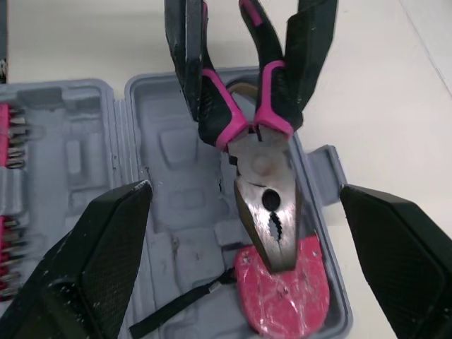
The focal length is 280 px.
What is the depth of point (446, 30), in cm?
30.5
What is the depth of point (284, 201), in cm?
11.0
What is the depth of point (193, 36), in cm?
10.9
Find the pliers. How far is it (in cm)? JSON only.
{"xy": [265, 187], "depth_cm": 11.3}
